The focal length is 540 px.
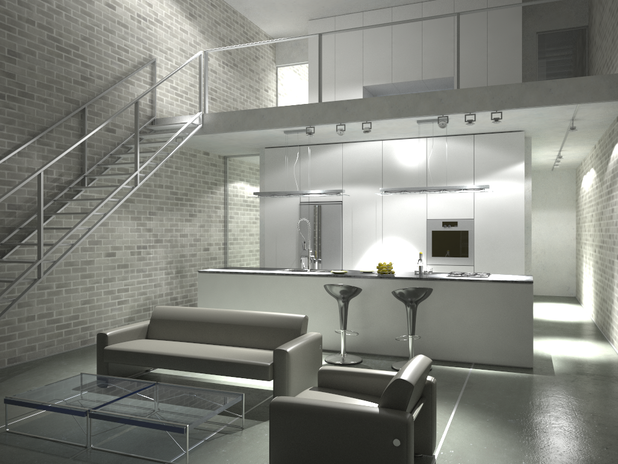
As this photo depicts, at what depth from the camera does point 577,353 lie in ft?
22.1

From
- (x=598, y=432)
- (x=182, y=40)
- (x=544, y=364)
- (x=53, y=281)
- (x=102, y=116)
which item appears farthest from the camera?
(x=182, y=40)

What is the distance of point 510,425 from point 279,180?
19.5 ft

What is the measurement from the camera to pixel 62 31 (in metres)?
6.76

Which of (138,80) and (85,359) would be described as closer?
(85,359)

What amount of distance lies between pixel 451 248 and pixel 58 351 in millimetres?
5633

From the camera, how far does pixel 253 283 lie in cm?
727

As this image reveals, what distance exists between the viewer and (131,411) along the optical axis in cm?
379

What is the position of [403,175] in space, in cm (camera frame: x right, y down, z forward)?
(148, -89, 841)

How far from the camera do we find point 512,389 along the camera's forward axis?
5.18m

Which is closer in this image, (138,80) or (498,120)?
(498,120)

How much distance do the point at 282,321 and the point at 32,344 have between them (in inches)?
128

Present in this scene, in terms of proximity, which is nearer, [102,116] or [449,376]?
[449,376]

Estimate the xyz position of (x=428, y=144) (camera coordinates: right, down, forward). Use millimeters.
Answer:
(1840, -1346, 8261)

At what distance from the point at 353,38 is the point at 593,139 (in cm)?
501

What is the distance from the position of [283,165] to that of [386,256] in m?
2.36

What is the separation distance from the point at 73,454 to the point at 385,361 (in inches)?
143

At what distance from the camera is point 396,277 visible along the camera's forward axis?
6.53 meters

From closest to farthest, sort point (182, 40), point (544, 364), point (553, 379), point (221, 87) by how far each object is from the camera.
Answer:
point (553, 379) < point (544, 364) < point (182, 40) < point (221, 87)

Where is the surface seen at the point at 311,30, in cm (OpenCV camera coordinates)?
(4, -425, 1129)

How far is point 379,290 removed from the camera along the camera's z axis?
21.7ft

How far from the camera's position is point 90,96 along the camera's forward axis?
719 centimetres

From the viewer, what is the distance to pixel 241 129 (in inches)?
307
